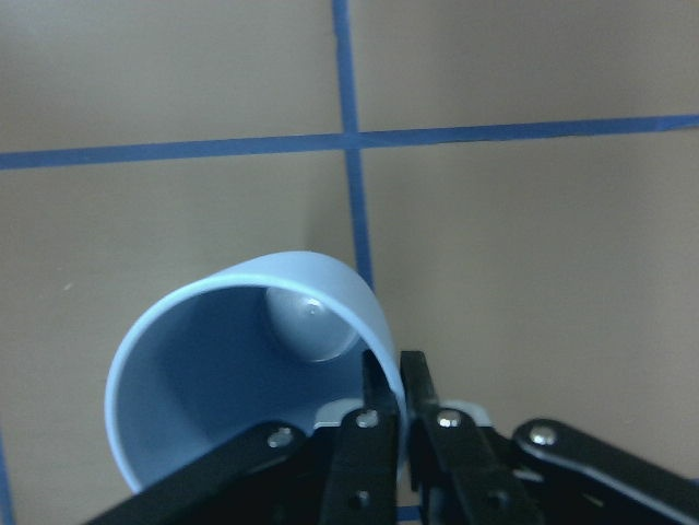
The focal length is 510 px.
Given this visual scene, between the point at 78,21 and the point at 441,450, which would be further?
the point at 78,21

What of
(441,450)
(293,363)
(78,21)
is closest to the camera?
(441,450)

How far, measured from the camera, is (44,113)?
305mm

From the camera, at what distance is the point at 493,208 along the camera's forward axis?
0.320 m

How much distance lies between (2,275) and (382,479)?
1.021 ft

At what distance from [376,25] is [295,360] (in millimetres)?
204

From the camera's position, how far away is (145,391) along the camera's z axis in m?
0.152

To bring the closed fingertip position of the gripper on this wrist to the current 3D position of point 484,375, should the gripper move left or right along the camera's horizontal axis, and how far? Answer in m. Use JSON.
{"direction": "right", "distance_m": 0.069}

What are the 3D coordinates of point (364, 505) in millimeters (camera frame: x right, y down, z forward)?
(1, 41, 85)

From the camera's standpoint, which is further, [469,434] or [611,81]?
[611,81]

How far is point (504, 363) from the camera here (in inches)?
12.85

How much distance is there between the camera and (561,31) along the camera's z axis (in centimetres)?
31.4

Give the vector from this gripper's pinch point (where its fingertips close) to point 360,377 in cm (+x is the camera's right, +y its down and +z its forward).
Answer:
(-1.0, 1.5, 7.5)

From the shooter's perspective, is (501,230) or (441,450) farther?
(501,230)

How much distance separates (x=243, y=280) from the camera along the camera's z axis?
0.138 m

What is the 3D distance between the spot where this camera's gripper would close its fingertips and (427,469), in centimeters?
4.8

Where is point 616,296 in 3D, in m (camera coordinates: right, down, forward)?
(0.165, 0.023, 0.327)

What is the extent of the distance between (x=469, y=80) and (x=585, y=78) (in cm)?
7.4

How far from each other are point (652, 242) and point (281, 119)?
0.809 ft

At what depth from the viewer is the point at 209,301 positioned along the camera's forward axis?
198 millimetres

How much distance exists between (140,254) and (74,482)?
151 millimetres

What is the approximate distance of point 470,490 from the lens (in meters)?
0.088

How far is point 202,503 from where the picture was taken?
90 mm

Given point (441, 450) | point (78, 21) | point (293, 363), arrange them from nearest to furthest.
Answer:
point (441, 450) → point (293, 363) → point (78, 21)

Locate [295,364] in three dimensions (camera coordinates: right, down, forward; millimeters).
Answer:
(-32, 53, 261)

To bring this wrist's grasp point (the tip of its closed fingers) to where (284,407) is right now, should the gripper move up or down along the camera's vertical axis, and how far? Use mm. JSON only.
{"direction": "down", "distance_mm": 22}

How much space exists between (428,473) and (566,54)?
0.292m
